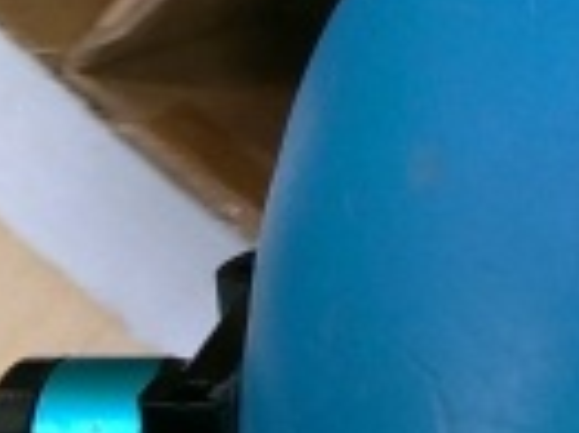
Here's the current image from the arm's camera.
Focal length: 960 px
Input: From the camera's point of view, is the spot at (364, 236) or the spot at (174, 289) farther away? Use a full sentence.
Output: For the spot at (174, 289) versus the spot at (364, 236), the deeper object is the spot at (174, 289).
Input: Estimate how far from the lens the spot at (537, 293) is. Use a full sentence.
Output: The range from the camera to the spot at (537, 293) is 6.6 cm.
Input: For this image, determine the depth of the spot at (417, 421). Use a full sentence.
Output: Relative to the camera, the spot at (417, 421) sits at a depth of 6.6 cm.
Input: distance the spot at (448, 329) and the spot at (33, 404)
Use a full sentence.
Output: Taking depth into account, the spot at (448, 329) and the spot at (33, 404) are 4.3 cm apart.
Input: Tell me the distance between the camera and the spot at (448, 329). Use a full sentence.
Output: The distance between the lens and the spot at (448, 329) is 6.7 cm.
